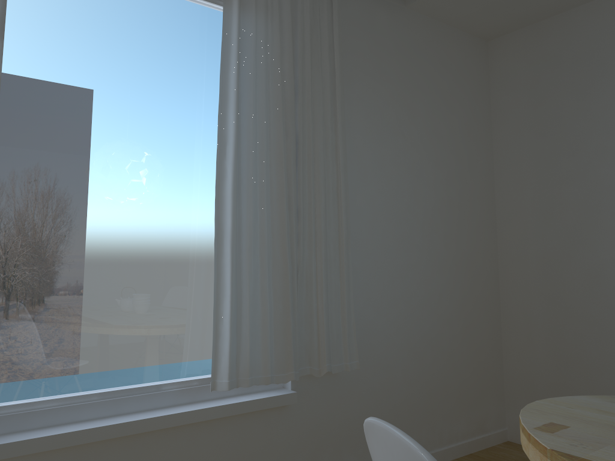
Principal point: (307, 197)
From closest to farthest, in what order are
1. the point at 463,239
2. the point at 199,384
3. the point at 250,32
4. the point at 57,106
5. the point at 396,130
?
the point at 57,106
the point at 199,384
the point at 250,32
the point at 396,130
the point at 463,239

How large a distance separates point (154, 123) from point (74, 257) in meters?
0.66

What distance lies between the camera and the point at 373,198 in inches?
116

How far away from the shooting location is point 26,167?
2.00 metres

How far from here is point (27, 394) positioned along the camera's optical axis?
193cm

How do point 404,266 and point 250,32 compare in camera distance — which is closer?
point 250,32

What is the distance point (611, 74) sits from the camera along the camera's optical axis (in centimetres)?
308

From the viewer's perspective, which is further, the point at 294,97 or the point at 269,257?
the point at 294,97

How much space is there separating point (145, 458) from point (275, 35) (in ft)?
6.31

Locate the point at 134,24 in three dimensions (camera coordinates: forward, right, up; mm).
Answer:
(2317, -753, 750)

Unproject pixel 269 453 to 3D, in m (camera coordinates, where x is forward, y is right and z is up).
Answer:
(2.39, -0.17, -1.15)

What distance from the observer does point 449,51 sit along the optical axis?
350 centimetres

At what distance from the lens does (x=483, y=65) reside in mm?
3712

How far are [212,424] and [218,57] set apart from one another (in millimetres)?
1658

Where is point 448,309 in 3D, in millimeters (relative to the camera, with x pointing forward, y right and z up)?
(3222, 854, -682)

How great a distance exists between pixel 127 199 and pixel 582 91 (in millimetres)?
2688

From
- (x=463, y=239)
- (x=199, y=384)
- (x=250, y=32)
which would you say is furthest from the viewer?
(x=463, y=239)

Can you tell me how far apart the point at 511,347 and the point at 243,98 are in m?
2.38

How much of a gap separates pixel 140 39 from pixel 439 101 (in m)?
1.89

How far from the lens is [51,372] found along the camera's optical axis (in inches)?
78.0

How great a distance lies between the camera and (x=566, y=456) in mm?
1114

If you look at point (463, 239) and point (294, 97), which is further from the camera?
point (463, 239)

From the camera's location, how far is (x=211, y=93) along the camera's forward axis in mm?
2509
